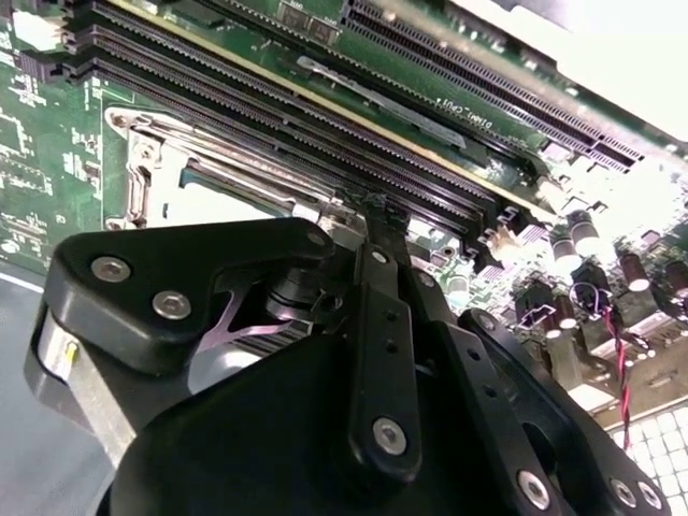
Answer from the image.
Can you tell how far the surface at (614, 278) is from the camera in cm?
15.6 centimeters

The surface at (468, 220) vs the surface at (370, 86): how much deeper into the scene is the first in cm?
2.7 centimeters

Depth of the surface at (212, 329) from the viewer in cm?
9.4 centimeters

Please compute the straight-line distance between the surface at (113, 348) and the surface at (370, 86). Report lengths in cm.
9.3 centimeters

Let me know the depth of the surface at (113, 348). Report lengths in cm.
6.9 centimeters

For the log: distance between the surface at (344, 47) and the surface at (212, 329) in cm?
8.2 centimeters

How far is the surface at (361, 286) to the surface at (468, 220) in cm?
6.6 centimeters

